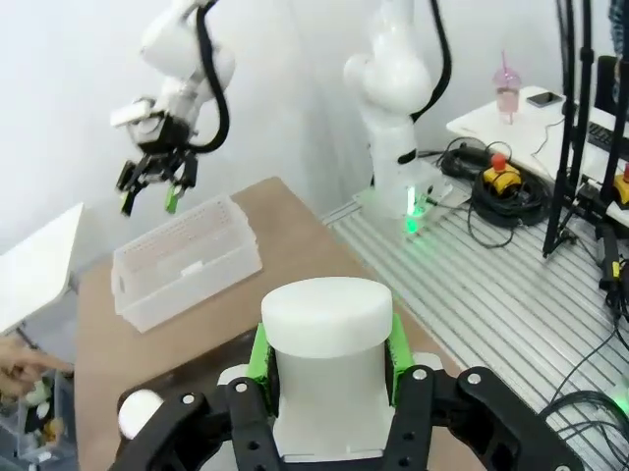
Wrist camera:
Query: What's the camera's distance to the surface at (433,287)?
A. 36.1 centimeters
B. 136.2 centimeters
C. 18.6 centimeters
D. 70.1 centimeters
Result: D
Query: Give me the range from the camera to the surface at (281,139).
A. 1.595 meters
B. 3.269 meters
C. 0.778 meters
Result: A
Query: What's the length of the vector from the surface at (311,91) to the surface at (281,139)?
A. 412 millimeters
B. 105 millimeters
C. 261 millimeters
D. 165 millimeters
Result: C
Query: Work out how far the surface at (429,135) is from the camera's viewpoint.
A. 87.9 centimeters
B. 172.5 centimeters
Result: B
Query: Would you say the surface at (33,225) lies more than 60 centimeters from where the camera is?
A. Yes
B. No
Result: A
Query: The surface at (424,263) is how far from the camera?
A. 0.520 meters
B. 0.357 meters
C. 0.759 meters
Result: C
